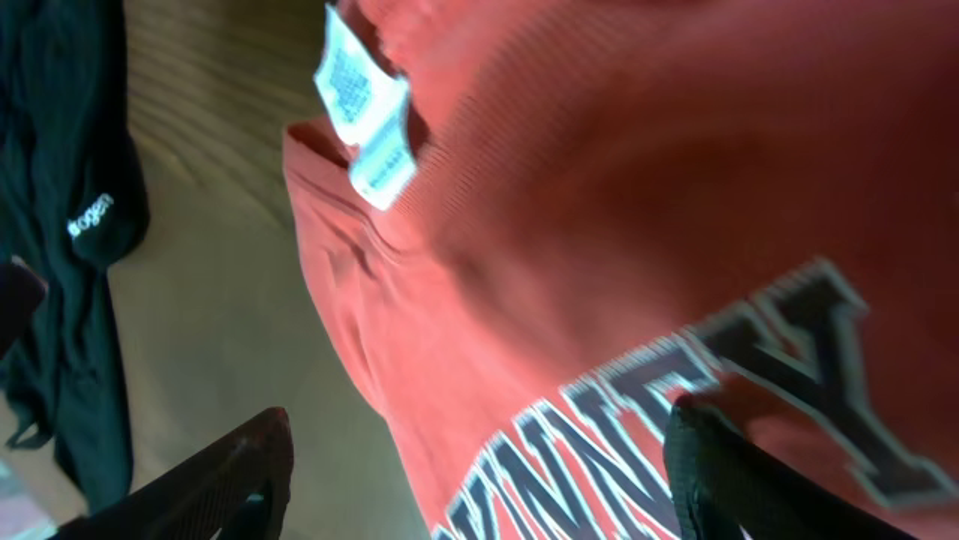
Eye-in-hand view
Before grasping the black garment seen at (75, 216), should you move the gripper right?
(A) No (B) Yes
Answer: A
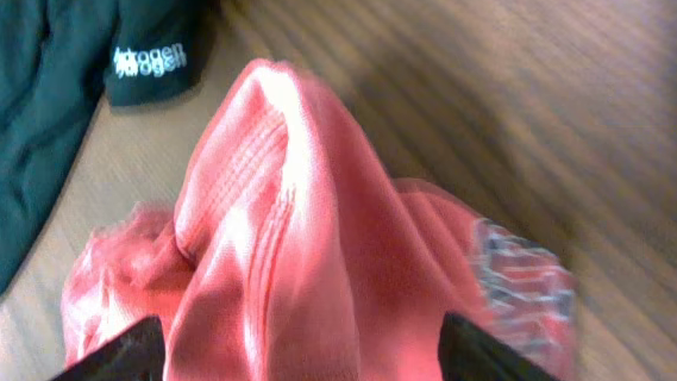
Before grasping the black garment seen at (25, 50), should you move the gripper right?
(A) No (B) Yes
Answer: A
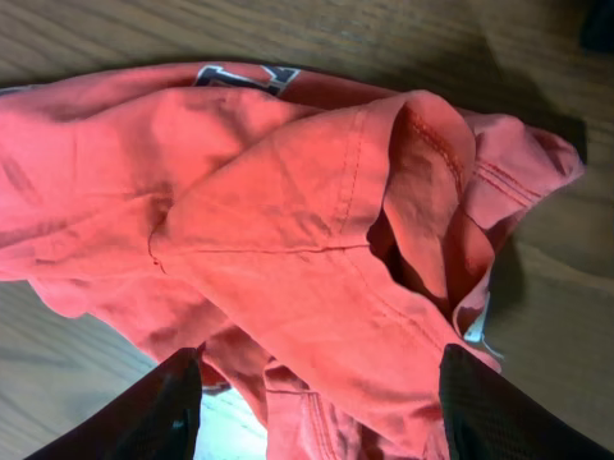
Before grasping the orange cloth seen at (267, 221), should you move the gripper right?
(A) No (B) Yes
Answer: A
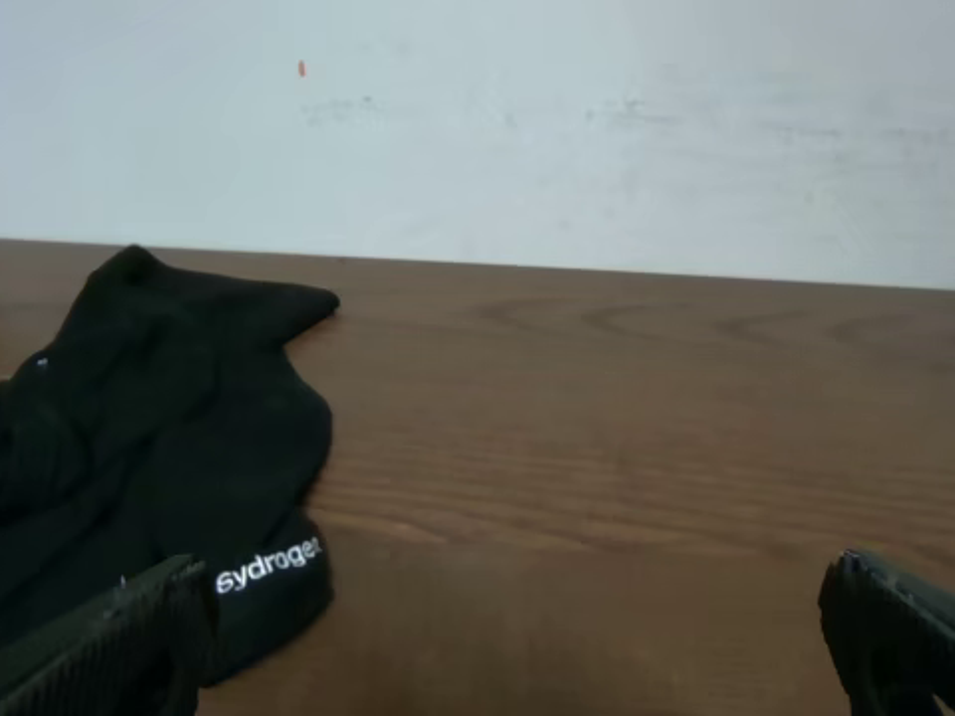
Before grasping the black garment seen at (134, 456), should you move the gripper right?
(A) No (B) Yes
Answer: A
